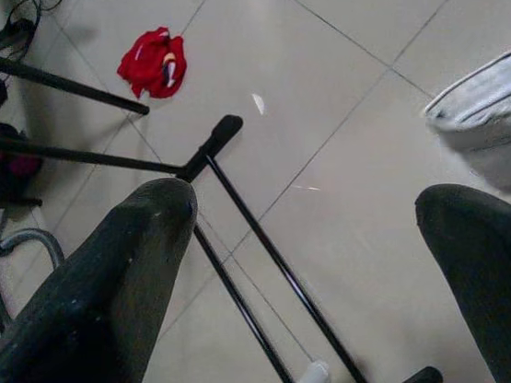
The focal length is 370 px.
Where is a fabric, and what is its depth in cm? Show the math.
Pixel: (154, 64)
Edge pixels: (133, 93), (179, 37)
Size in the image = √((179 - 133)² + (93 - 37)²) = 72 px
Physical size ≈ 21.9 cm
Distance = focal length × physical size / size in the image = 370 × 21.9 / 72 = 112.5 cm
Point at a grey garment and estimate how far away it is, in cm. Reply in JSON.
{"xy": [505, 268], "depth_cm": 6.8}
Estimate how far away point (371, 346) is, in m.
0.751
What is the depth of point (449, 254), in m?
0.091
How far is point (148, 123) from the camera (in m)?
1.094
